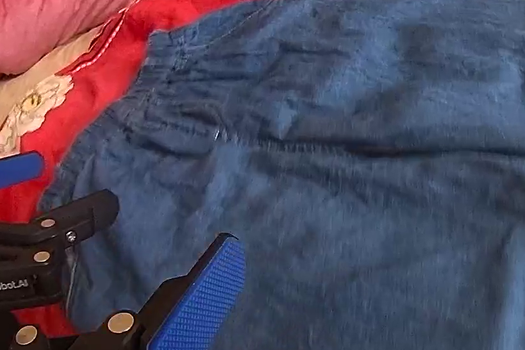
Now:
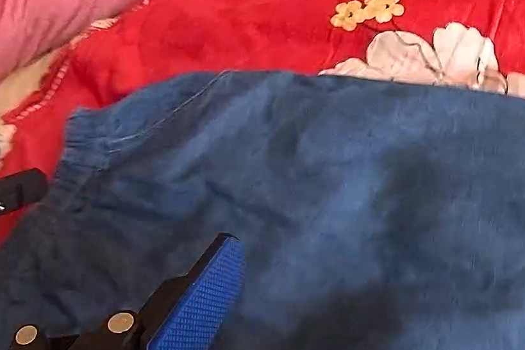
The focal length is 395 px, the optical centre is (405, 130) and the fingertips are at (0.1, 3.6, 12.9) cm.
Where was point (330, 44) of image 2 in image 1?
out of view
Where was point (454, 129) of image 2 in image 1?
[438, 11]
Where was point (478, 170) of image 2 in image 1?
[456, 26]
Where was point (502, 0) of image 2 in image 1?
out of view
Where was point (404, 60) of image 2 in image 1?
out of view
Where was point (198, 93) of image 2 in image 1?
[258, 10]
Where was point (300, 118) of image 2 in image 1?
[337, 12]
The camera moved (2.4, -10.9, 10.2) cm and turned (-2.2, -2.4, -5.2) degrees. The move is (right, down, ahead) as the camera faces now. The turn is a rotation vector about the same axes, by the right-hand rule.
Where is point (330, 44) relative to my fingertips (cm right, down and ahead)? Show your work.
In image 1: out of view, so can't triangulate
Estimated depth ≈ 26.1 cm
Right of the camera ≈ -5.1 cm
Down from the camera ≈ -5.8 cm
Offset = (right, down, depth) - fingertips = (-5.1, -5.8, 26.1) - (0.1, 3.6, 12.9) = (-5.2, -9.4, 13.2) cm
Between the fingers? no
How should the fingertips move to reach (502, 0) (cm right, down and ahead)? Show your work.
In image 1: out of view, so can't triangulate
Estimated depth ≈ 27.1 cm
Right of the camera ≈ 7.1 cm
Down from the camera ≈ -9.5 cm
Offset = (right, down, depth) - fingertips = (7.1, -9.5, 27.1) - (0.1, 3.6, 12.9) = (7.0, -13.1, 14.2) cm
Between the fingers? no
